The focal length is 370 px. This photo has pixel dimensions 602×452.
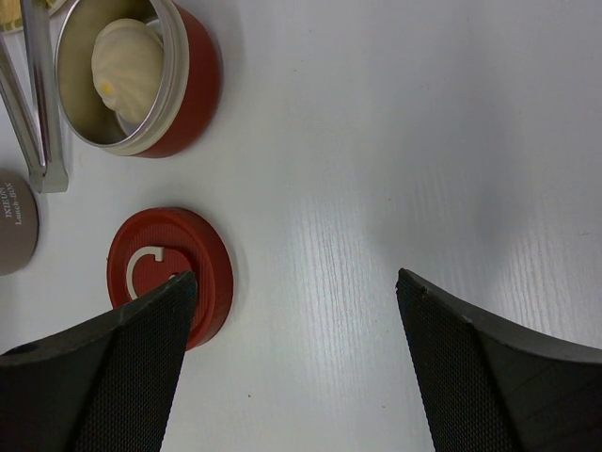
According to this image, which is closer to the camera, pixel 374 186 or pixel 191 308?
pixel 191 308

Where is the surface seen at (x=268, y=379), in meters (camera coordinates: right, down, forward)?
(-0.022, 0.112, 0.268)

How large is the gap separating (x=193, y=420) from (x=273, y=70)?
0.922 ft

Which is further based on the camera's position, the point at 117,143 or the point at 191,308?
the point at 117,143

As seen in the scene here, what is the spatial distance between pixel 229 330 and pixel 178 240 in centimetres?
7.8

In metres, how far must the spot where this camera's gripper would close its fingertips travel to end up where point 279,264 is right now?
0.11

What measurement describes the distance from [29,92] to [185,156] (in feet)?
0.72

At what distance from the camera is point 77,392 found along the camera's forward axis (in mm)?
70

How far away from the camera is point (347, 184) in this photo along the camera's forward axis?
234 millimetres

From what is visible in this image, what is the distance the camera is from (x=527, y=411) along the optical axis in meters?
0.07

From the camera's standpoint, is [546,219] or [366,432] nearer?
[546,219]

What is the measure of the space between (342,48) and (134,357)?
21.2 cm

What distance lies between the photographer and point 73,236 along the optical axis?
35.3 cm

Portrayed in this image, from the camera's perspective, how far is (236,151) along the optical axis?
26.8 centimetres

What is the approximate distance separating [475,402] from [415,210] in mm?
146

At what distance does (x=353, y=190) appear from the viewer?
0.23 meters

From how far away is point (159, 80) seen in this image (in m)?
0.23

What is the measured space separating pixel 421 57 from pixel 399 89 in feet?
0.07

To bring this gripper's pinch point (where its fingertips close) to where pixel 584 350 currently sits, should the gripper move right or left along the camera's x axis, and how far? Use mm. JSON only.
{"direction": "right", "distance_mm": 56}

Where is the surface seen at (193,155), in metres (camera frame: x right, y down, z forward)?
(-0.082, -0.055, 0.285)

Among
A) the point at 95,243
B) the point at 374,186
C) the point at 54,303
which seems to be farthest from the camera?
the point at 54,303

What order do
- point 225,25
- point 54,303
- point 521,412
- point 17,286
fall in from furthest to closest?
point 17,286, point 54,303, point 225,25, point 521,412

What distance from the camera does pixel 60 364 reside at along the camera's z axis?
6.5 centimetres

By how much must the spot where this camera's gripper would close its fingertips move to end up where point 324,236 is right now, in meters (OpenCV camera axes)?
(0.019, -0.014, 0.094)

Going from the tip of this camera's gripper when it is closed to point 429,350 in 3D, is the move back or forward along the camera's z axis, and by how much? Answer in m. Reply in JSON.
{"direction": "back", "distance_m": 0.036}

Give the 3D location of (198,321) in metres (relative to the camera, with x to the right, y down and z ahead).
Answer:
(-0.075, 0.071, 0.274)

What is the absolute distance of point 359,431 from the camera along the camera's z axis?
0.787 feet
